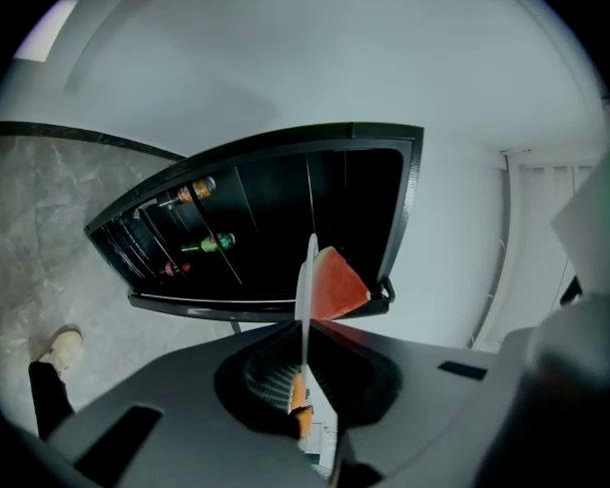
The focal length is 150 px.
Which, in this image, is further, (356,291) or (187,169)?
(187,169)

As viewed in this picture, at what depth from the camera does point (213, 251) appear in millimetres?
531

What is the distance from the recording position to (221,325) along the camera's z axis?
110.4 centimetres

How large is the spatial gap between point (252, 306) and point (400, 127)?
0.495 meters

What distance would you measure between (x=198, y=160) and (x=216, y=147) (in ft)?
0.121

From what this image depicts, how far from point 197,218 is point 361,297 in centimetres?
62.5

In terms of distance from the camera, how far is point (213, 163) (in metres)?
0.186

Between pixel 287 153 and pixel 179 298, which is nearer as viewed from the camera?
pixel 287 153

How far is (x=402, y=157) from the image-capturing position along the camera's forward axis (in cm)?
17.8

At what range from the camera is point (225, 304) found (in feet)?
1.296

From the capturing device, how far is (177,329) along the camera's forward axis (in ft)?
2.242

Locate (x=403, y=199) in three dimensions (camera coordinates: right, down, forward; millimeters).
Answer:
(161, -74, 216)

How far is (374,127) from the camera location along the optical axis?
0.159 metres

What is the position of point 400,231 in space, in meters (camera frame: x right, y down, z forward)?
(0.180, -0.025, 0.255)

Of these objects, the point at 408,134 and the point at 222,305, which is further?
the point at 222,305

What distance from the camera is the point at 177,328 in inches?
26.93

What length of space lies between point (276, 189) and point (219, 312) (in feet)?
1.387

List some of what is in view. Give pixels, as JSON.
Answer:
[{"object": "plate", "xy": [306, 276]}, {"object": "watermelon", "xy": [335, 284]}]
